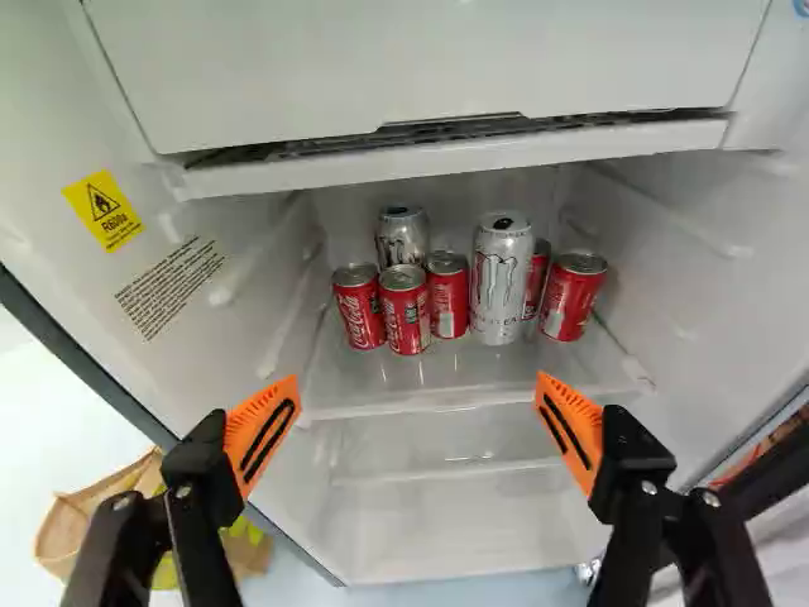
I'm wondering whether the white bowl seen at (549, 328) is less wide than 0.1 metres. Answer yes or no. This image doesn't seem to have a white bowl in it.
I'm curious how long the tall silver can seen at (502, 282) is. In m, please. Tell me briefly. About 0.154 metres, I think.
